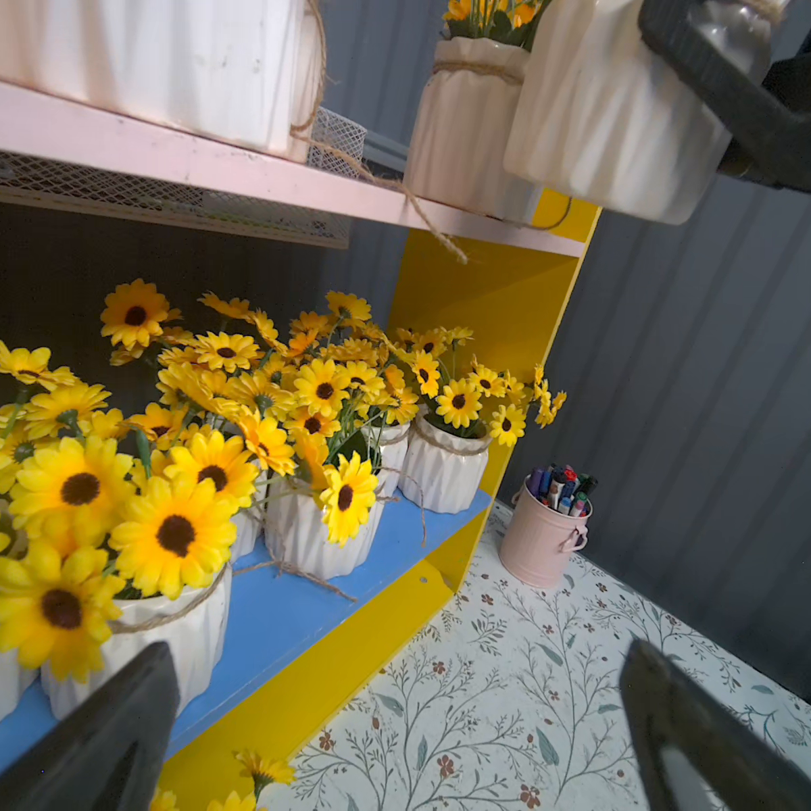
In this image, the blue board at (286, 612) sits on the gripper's left.
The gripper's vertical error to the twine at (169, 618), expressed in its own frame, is 9.5 cm down.
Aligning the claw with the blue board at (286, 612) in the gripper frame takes 7.7 cm left and 17.7 cm down.
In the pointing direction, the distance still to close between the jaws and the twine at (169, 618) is 8.8 cm.
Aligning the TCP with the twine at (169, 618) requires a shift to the left.
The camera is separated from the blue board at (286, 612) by 31.8 cm.
